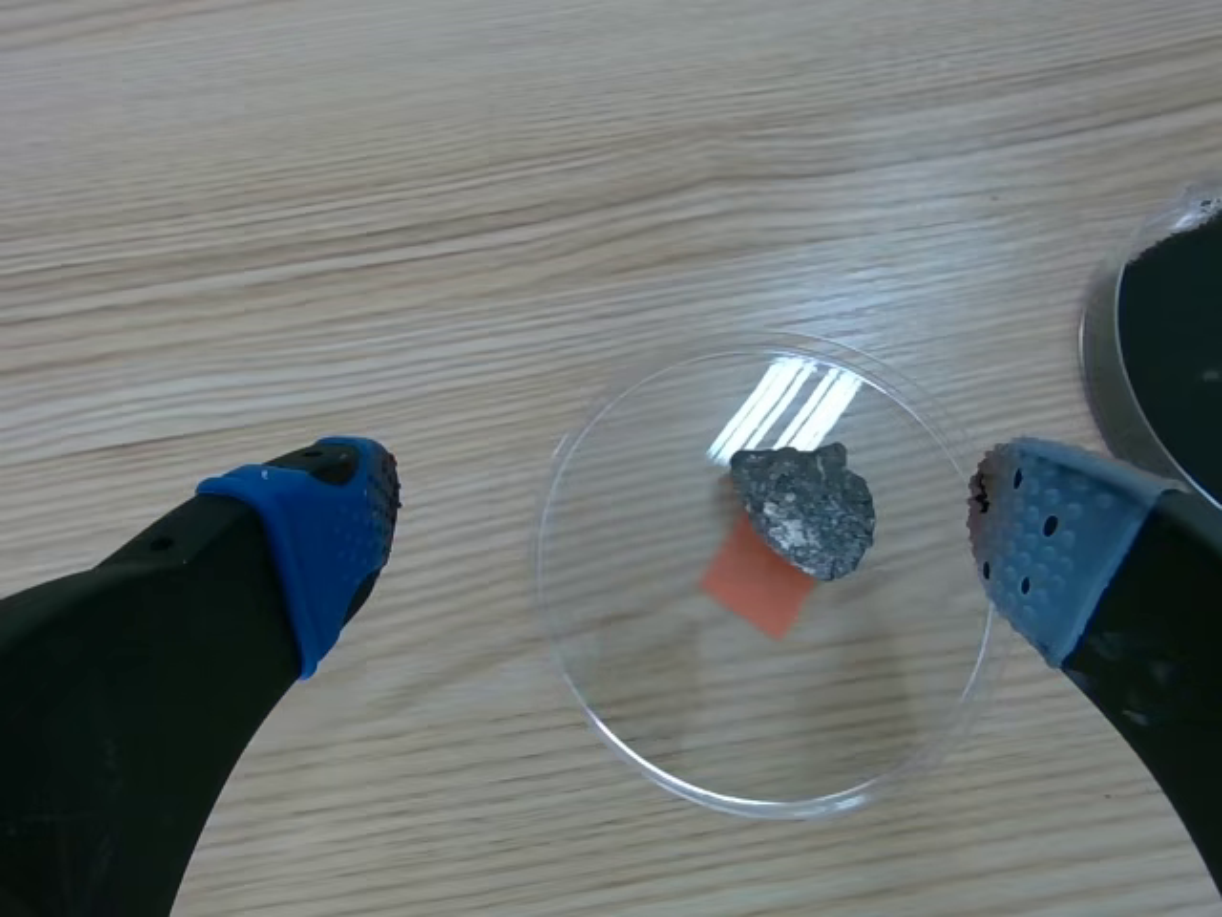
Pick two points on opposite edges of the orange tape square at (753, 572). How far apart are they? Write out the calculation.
Actual size: about 2.1 cm
Opposite edges: (718, 549), (803, 604)
Size in pixels = sqrt((803 - 718)^2 + (604 - 549)^2) = 101 px
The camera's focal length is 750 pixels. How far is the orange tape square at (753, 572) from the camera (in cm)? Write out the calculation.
Distance = focal length * actual size / size in pixels = 750 * 2.1 / 101 = 15.6 cm
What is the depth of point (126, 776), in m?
0.068
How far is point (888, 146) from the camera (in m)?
0.184
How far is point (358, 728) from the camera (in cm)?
14.9
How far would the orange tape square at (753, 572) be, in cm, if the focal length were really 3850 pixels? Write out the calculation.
Distance = focal length * actual size / size in pixels = 3850 * 2.1 / 101 = 80.0 cm
